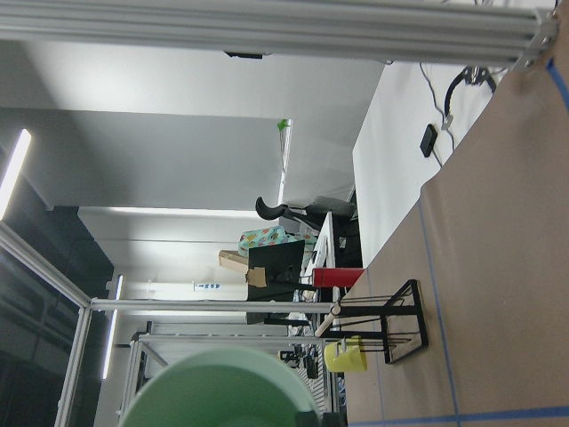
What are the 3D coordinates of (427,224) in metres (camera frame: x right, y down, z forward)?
(0.279, 0.025, 0.803)

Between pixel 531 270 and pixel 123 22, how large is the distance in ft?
1.831

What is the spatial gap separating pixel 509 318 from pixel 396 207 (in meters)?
0.757

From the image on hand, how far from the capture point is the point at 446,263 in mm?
717

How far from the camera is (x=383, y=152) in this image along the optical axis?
1419mm

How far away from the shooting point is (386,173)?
4.562 feet

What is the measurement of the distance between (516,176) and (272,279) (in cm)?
203.6

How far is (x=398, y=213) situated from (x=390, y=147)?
0.763 feet

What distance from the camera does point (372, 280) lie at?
114.8 centimetres

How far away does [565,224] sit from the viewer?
1.469 feet

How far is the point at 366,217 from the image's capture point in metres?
1.601

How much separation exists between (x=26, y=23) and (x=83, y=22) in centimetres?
6.2

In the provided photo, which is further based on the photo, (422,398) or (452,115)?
(452,115)

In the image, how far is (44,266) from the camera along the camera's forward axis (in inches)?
44.63

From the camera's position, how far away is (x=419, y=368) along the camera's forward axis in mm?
820

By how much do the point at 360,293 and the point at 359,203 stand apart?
54.0cm

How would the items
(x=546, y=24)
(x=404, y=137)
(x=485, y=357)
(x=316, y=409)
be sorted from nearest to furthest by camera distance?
(x=316, y=409) → (x=546, y=24) → (x=485, y=357) → (x=404, y=137)

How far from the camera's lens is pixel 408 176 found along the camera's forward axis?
1188 mm

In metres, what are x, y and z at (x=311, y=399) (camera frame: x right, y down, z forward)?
(0.011, 0.080, 0.174)

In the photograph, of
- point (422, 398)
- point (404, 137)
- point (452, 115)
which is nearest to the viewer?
point (422, 398)

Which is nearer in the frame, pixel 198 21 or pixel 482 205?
pixel 198 21

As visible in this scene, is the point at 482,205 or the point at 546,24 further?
the point at 482,205

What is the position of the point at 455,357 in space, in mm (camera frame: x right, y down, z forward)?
(284, 241, 680)
